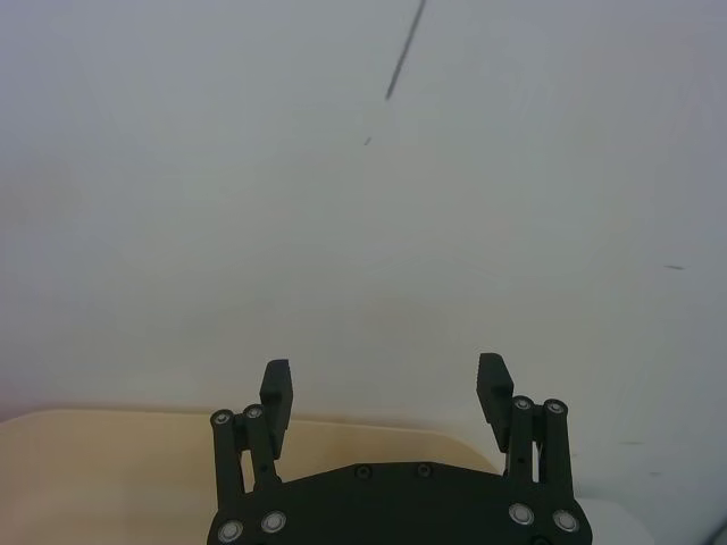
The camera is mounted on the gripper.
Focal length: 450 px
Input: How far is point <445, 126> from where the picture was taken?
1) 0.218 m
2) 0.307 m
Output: 1
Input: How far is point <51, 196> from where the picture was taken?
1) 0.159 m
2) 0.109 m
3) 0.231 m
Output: 3
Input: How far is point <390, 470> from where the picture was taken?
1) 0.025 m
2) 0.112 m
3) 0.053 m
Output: 2
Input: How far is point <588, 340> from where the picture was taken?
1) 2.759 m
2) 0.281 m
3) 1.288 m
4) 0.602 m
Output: 2
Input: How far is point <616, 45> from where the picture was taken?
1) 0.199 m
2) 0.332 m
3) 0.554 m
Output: 1
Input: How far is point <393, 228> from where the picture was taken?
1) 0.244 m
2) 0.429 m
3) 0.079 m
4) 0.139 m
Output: 1
